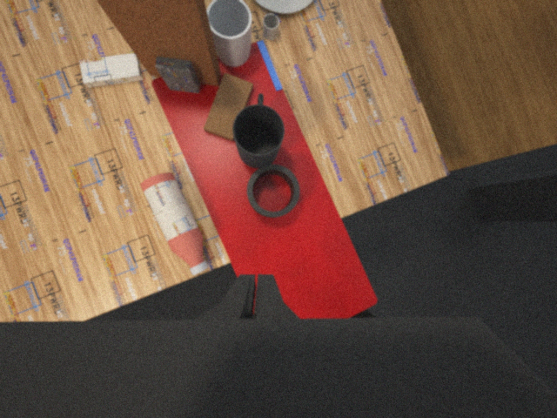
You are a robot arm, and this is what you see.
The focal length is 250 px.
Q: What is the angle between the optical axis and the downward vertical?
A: 6 deg.
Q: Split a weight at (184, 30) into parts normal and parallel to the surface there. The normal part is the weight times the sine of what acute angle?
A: 0 deg.
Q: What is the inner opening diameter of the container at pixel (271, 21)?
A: 2.8 centimetres.
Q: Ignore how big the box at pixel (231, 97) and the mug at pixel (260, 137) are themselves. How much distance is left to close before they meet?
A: 1.0 centimetres.
